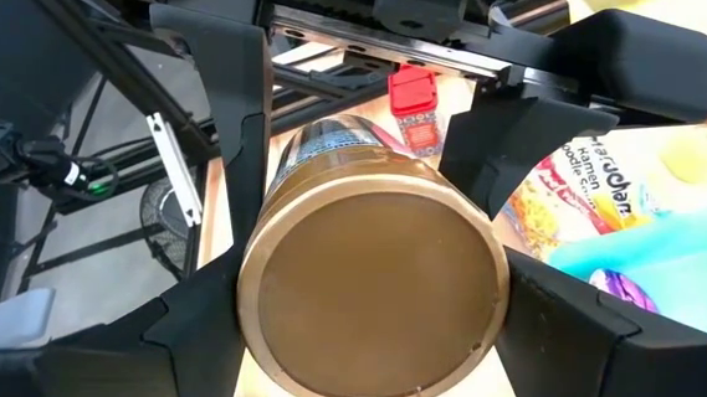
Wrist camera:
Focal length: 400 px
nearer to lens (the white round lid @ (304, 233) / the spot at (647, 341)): Not visible.
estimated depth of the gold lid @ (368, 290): 9 centimetres.
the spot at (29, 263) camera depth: 198 centimetres.
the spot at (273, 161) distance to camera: 54 centimetres.
